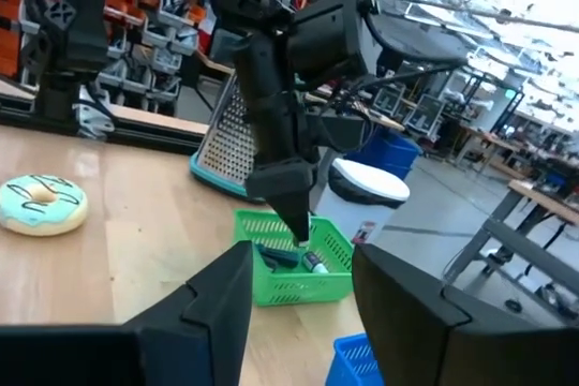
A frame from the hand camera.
Question: Is a small leftward camera yaw a good way to centre the donut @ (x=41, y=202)?
Answer: yes

Question: Is the gripper's horizontal pixel coordinate larger or smaller than the donut's, when x is measured from the left edge of the camera image?
Answer: larger

